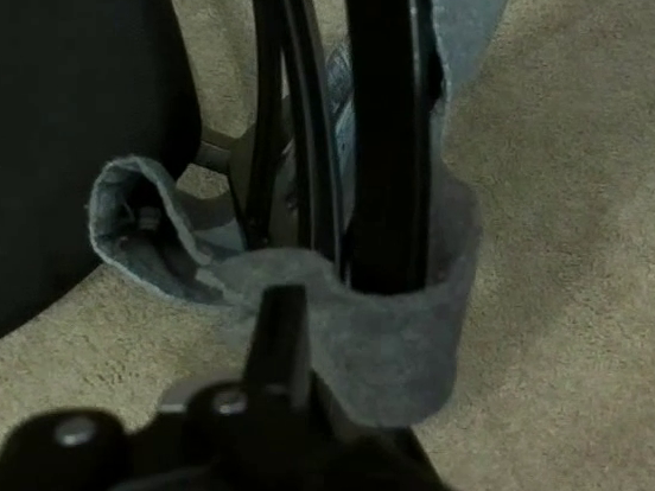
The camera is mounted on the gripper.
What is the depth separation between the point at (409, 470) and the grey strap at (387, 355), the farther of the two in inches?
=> Looks like 3.0 inches.
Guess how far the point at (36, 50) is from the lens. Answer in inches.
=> Depth: 21.9 inches.
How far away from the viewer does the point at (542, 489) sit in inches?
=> About 48.0 inches.
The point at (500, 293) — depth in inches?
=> Roughly 44.5 inches.
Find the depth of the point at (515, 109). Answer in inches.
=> It's roughly 41.4 inches from the lens.
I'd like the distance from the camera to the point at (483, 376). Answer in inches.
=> Somewhere near 46.1 inches.
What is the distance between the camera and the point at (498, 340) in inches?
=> Roughly 45.4 inches from the viewpoint.
